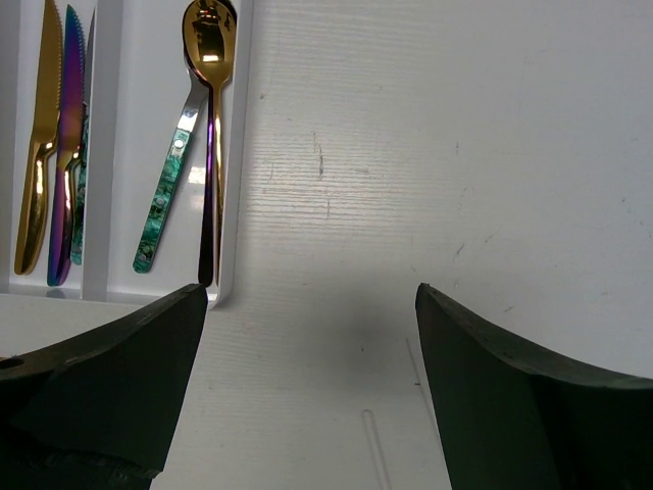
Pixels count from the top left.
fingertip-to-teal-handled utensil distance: 199 millimetres
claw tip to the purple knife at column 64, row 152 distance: 268 millimetres
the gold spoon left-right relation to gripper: left
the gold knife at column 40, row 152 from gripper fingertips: 283 millimetres
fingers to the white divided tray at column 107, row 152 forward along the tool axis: 169 millimetres
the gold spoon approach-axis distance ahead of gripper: 210 millimetres
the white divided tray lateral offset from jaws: left 164 millimetres
